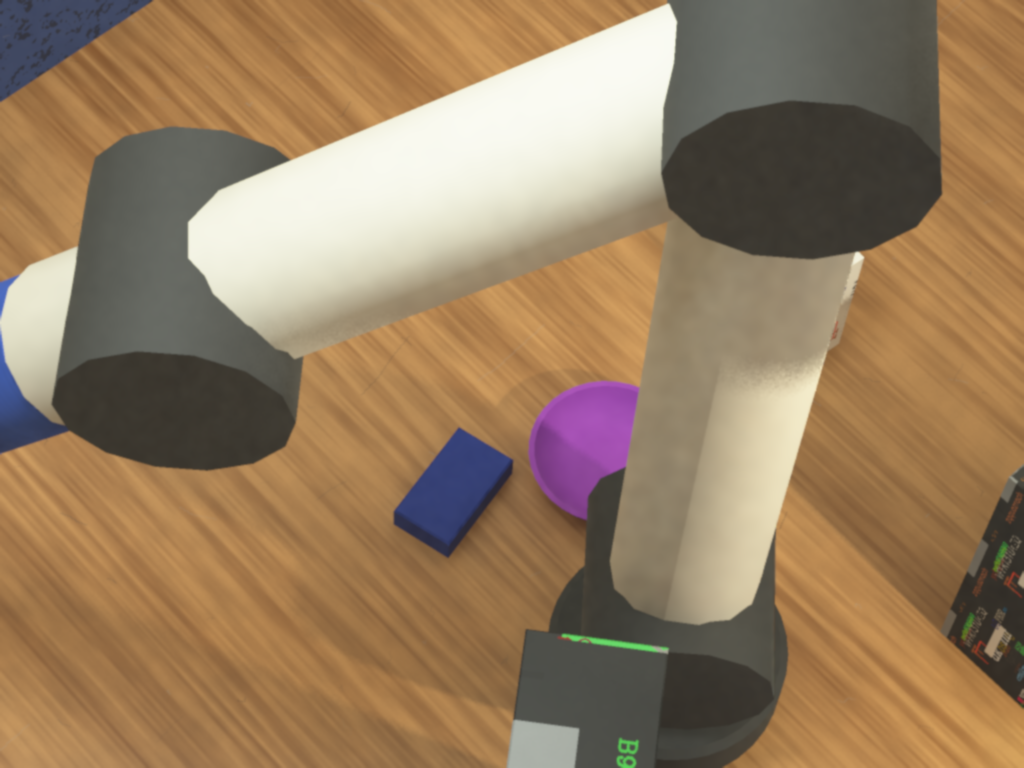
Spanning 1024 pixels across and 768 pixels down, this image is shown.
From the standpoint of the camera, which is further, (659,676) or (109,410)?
(659,676)

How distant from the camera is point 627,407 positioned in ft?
4.511

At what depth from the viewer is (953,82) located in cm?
150.3

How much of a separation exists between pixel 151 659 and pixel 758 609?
1.038 ft

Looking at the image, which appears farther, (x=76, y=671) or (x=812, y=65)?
(x=76, y=671)

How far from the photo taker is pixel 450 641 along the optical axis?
4.318 ft

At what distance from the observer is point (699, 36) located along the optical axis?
836 mm

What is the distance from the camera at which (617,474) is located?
1231mm

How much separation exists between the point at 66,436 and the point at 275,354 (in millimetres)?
438

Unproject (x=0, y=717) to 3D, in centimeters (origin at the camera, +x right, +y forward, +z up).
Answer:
(-25.5, 128.7, -16.6)

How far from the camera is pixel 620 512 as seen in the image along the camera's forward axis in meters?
1.159

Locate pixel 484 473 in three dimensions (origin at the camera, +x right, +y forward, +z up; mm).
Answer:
(-14, 1345, -47)

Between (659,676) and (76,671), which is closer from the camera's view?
(659,676)

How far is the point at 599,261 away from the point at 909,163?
0.611 m

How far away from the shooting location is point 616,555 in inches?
46.62

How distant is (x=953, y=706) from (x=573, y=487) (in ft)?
0.740

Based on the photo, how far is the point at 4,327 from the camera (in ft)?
3.311
